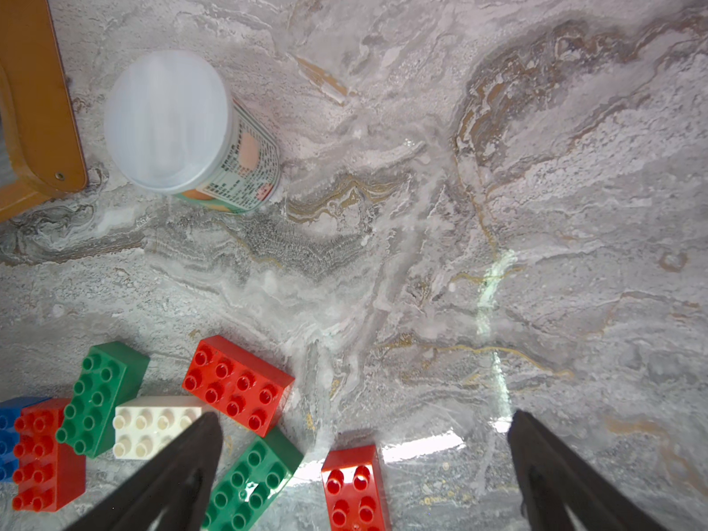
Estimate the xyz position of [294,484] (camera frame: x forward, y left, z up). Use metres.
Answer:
(0.201, 0.039, -0.135)

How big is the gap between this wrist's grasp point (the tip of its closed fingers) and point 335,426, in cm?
11.5

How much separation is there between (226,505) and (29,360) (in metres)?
0.199

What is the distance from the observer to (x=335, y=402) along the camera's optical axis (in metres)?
0.199

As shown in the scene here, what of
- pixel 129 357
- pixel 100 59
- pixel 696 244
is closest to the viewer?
pixel 696 244

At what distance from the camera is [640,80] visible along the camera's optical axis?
0.571 ft

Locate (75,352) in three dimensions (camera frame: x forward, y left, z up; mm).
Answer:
(236, 213, -62)

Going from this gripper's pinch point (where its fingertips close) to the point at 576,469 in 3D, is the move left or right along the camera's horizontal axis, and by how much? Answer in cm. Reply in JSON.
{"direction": "right", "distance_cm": 4.8}

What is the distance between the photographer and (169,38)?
0.235 m

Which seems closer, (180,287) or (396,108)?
(396,108)

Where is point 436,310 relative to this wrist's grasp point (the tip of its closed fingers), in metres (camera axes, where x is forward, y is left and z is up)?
(0.094, -0.050, 0.022)

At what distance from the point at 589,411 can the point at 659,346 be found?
0.052m

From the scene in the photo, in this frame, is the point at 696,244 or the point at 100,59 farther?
the point at 100,59

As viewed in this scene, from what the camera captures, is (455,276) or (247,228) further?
(247,228)

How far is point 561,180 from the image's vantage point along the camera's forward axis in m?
0.180

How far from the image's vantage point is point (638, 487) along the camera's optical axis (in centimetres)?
16.5

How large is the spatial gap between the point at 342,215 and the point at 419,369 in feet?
0.350

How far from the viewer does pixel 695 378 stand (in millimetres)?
162

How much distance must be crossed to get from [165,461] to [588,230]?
0.731 feet

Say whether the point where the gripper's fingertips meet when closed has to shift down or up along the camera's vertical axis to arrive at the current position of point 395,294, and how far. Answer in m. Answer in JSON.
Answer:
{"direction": "up", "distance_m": 0.032}

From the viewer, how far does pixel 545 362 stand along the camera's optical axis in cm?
17.7

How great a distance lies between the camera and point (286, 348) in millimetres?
207

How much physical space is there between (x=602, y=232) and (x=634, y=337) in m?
0.060

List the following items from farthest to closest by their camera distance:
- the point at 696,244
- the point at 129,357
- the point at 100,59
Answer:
the point at 100,59 > the point at 129,357 > the point at 696,244

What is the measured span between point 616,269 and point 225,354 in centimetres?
24.3

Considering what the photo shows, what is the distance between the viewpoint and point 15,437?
22.0cm

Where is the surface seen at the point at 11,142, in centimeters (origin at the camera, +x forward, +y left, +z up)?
(20.1, 22.5, 7.5)
